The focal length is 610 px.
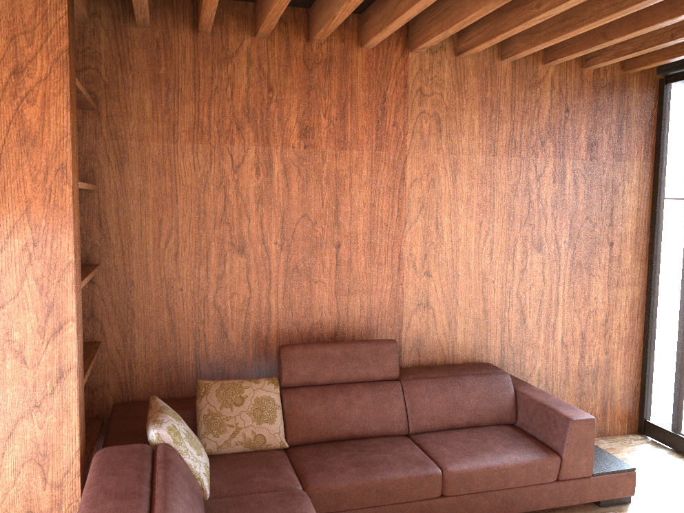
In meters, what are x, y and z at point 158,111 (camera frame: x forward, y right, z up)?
(2.99, -0.89, 0.70)

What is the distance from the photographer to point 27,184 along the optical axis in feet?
6.90

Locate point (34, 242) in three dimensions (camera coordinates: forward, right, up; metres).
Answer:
(2.12, -1.06, 0.05)

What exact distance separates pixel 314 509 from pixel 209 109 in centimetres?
193

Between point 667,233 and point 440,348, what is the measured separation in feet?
5.26

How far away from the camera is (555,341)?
3.73m

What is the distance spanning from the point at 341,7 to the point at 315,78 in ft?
2.07

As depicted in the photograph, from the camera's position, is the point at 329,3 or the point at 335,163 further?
the point at 335,163

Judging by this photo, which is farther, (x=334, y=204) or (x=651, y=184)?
(x=651, y=184)

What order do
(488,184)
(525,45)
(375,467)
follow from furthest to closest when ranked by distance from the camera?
1. (488,184)
2. (525,45)
3. (375,467)

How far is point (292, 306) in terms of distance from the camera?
326cm

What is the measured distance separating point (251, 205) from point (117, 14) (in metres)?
1.09

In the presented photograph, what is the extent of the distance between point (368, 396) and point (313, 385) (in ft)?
1.24

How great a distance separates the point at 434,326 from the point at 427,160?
948mm

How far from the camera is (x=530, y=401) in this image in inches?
126

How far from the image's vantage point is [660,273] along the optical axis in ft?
12.4

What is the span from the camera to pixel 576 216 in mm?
3694

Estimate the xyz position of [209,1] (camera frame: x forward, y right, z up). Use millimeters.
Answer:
(2527, -546, 1050)

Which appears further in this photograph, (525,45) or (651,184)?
(651,184)

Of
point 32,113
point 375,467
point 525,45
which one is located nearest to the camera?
point 32,113

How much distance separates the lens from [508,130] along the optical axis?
3.52 m

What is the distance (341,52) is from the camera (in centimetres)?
321

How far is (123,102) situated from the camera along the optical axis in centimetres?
294
